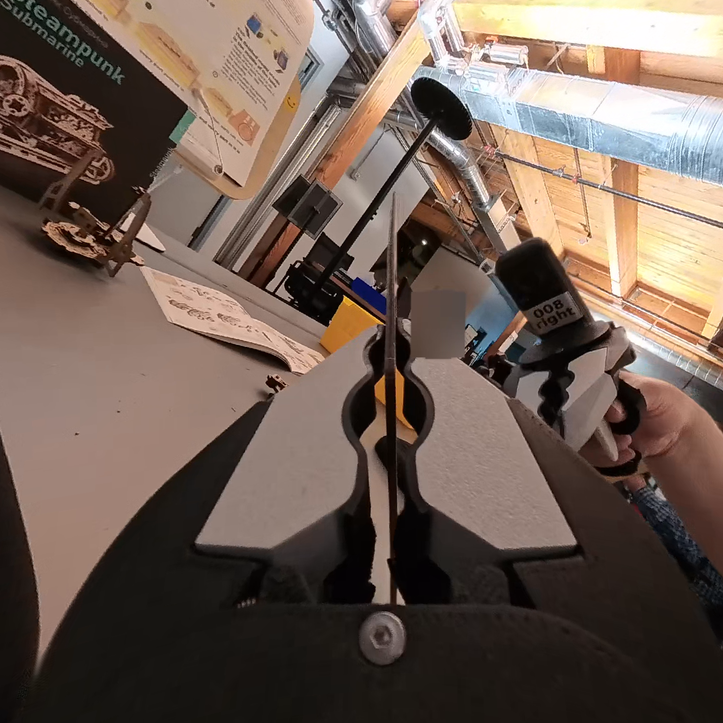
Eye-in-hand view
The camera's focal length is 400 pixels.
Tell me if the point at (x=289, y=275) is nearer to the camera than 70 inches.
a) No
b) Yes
a
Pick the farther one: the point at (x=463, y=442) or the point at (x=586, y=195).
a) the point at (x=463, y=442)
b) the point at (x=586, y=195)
b
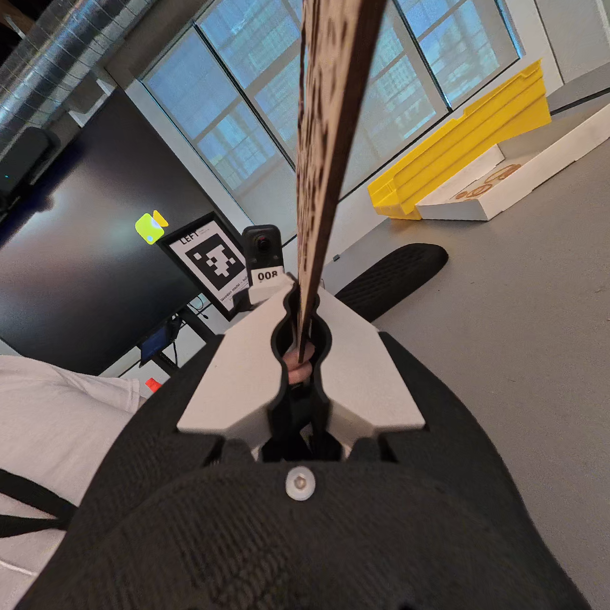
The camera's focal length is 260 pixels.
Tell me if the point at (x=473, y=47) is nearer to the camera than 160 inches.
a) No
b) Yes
b
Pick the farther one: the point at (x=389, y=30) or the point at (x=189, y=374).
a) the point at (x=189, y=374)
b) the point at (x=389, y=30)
b
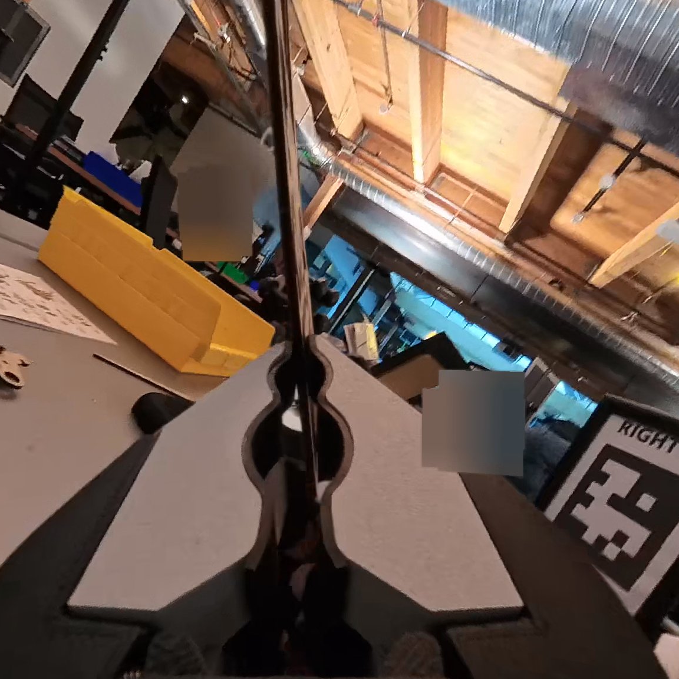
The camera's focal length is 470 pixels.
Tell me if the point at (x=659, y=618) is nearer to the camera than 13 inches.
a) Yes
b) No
b
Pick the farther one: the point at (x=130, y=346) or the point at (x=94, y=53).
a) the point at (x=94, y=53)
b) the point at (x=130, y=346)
a
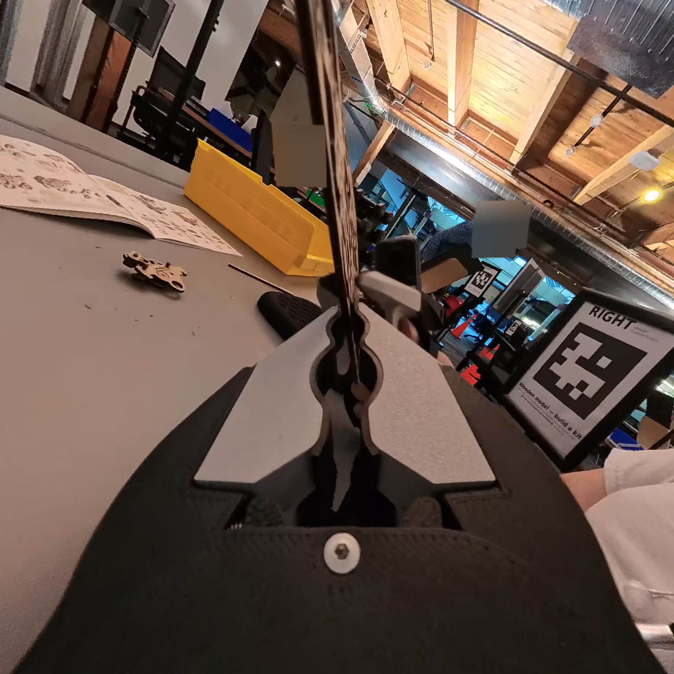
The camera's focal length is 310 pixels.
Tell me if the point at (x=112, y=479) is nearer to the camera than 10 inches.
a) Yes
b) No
a
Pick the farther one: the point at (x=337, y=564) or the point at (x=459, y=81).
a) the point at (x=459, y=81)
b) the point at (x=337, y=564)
a
